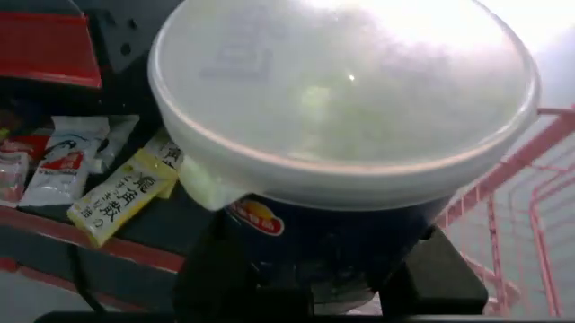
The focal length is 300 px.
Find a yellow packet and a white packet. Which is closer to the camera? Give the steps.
Yellow packet: pixel (99, 213), depth ≈ 55.6 cm
White packet: pixel (57, 184), depth ≈ 61.3 cm
Comparison: 55.6 < 61.3
Closer to the camera: yellow packet
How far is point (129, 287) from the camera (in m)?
0.888
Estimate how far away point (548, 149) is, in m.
0.427
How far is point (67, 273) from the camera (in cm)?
94.0
